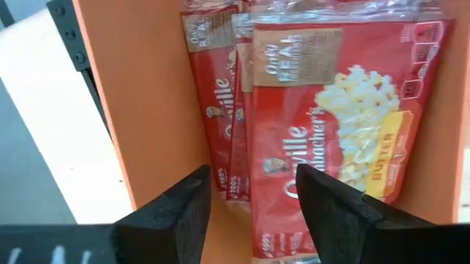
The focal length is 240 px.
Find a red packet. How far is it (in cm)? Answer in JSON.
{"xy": [345, 70], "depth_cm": 13.6}
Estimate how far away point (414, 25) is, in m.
0.126
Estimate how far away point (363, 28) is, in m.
0.128
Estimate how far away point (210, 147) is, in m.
0.215
